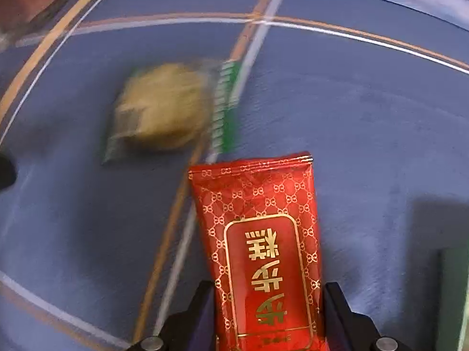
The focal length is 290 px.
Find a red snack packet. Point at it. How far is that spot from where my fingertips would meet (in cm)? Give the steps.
Where the fingertips would meet: at (267, 291), depth ≈ 12.9 cm
Red snack packet: at (256, 207), depth ≈ 11.4 cm
Forward = object depth − fingertip depth = 11.4 − 12.9 = -1.5 cm
Right of the fingertips ≈ -0.5 cm
Down from the fingertips ≈ -3.8 cm
Straight-line distance = √(forward² + right² + down²) = √((-1.5)² + (-0.5)² + (-3.8)²) = 4.1 cm
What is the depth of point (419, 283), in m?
0.124
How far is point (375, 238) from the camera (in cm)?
13.2
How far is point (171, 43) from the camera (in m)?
0.182
